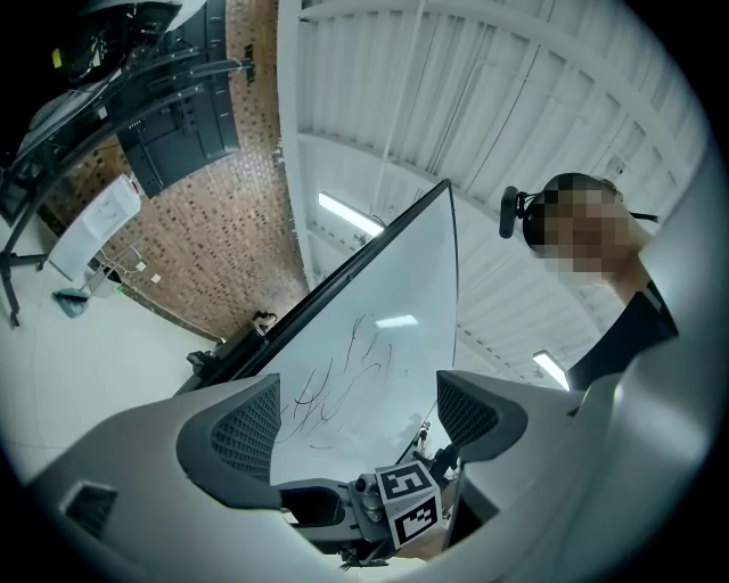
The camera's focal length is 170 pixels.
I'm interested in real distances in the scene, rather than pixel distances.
straight-line distance the spot at (426, 400) to the spot at (494, 356) ... 8.8 ft
distance camera to the spot at (494, 356) ... 8.0 ft
farther of the spot at (424, 165) and the spot at (443, 267) ... the spot at (424, 165)
